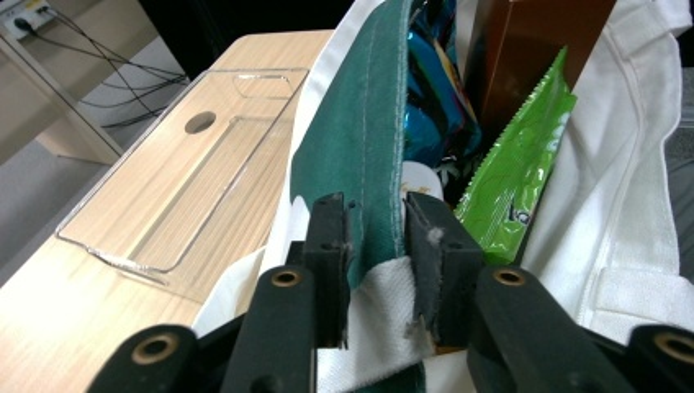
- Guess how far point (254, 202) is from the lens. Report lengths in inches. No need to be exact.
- 15 inches.
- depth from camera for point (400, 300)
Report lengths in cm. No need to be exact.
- 9 centimeters.
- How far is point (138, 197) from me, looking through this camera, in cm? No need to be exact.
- 44 centimeters.
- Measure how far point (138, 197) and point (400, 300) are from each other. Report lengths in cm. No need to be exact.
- 45 centimeters.
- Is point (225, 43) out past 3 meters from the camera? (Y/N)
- N.
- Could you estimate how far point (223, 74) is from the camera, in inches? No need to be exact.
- 23 inches.
